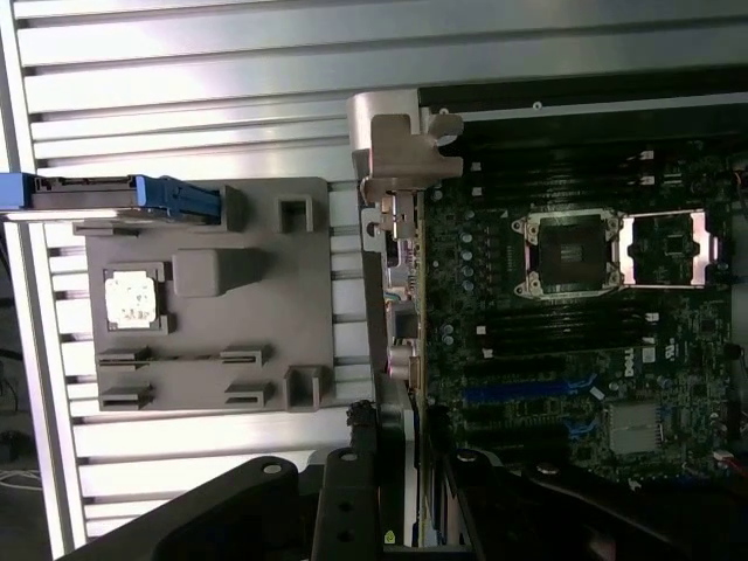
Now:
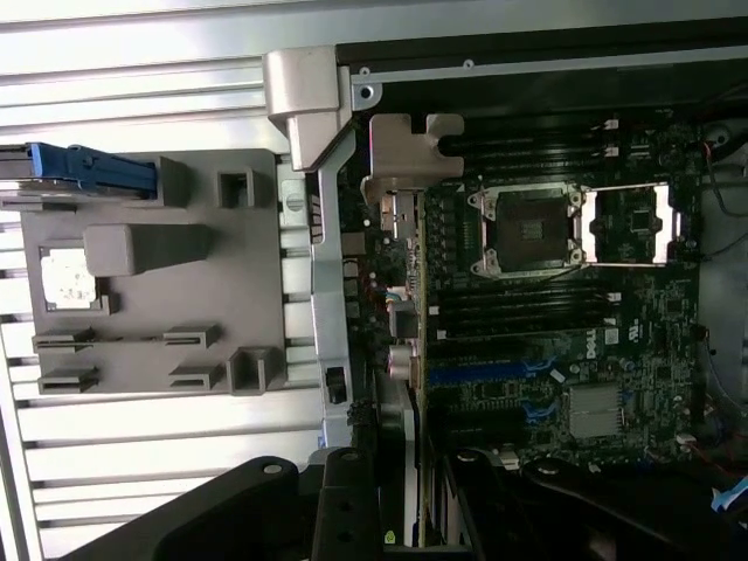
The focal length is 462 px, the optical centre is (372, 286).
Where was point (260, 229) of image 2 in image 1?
[312, 253]
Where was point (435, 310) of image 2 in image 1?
[482, 330]
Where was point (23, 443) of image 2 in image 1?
[77, 459]
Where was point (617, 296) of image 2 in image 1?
[655, 316]
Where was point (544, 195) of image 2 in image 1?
[583, 221]
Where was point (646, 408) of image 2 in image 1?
[684, 425]
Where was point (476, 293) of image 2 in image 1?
[519, 314]
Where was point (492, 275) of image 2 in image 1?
[534, 296]
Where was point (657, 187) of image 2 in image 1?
[694, 213]
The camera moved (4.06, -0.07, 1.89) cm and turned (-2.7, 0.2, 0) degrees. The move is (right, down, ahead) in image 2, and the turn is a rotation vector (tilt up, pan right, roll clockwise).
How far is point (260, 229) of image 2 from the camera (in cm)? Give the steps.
Match in image 1: (312, 253)
Lens distortion: small
Corrected for the turn = (312, 253) rotated by (2.7, -0.2, 0) degrees = (310, 231)
Parallax in x = 310 - 260 = 50 px
Pixels from centre = 310 - 372 = -62 px
Depth = (focal length * move right - pixels from centre * move ahead) / parallax = (462 * 4.06 - (-62) * 1.89) / 50 = (1875.72 - (-117.18)) / 50 = 1992.9 / 50 = 39.9 cm
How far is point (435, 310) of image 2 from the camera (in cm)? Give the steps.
Match in image 1: (482, 330)
Lens distortion: small
Corrected for the turn = (482, 330) rotated by (2.7, -0.2, 0) degrees = (480, 308)
Parallax in x = 480 - 435 = 45 px
Pixels from centre = 480 - 372 = 108 px
Depth = (focal length * move right - pixels from centre * move ahead) / parallax = (462 * 4.06 - 108 * 1.89) / 45 = (1875.72 - 204.12) / 45 = 1671.6 / 45 = 37.1 cm
